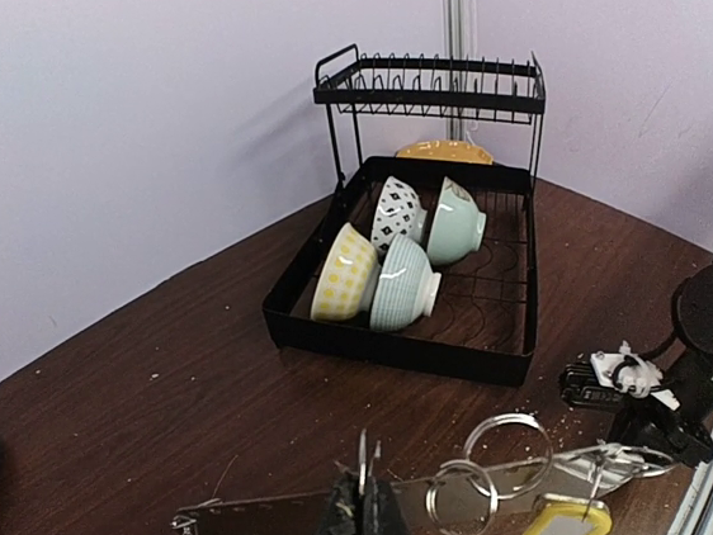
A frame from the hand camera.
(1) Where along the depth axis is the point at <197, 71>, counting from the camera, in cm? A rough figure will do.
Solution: Close to 53 cm.
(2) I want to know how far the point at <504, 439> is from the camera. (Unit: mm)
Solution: Depth: 370 mm.
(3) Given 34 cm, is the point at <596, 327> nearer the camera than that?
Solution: no
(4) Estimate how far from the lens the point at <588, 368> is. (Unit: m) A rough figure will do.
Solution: Looks like 0.28 m.
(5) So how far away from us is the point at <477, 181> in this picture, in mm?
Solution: 701 mm.
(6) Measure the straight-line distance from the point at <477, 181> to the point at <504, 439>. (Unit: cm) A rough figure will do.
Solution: Around 46 cm.
